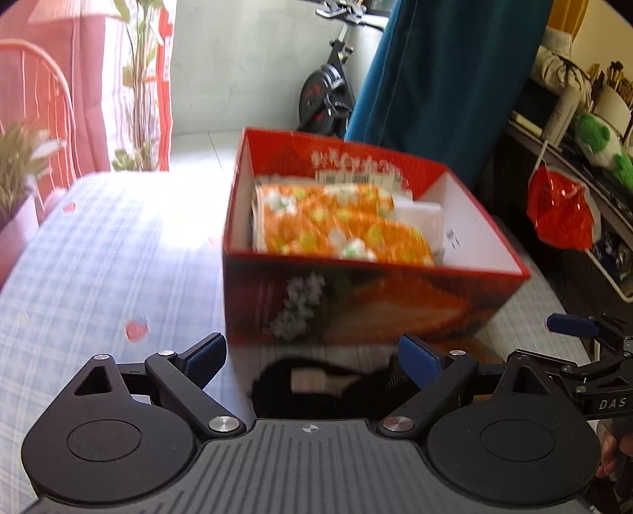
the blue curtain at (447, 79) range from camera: 396 millimetres
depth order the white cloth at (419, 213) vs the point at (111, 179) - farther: the point at (111, 179)
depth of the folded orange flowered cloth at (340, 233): 303 millimetres
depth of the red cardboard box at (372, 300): 239 millimetres
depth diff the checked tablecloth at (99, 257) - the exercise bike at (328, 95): -1059 millimetres
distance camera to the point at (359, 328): 272 millimetres
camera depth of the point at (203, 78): 1496 millimetres
